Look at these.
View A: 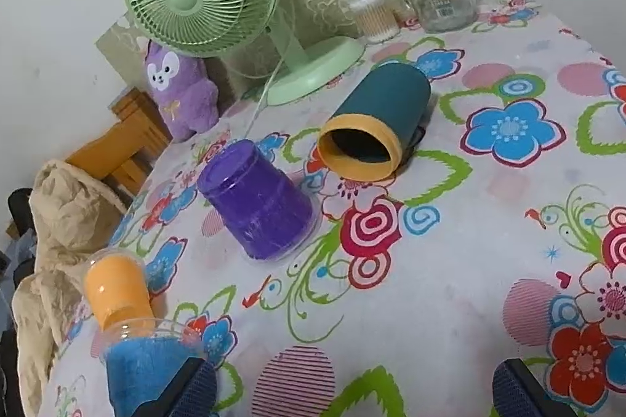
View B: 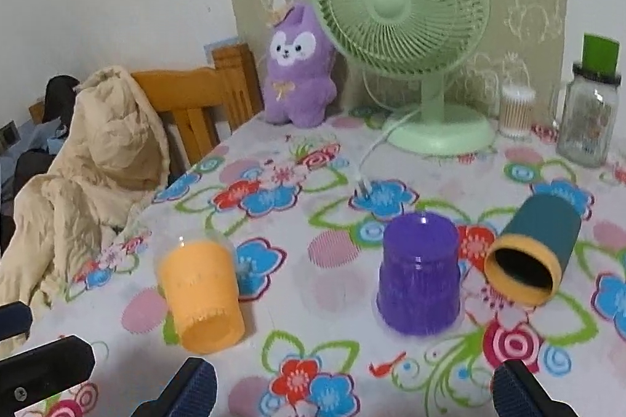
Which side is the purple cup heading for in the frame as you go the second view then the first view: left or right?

left

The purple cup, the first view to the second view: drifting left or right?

right

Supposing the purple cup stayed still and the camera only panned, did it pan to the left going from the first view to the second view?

yes

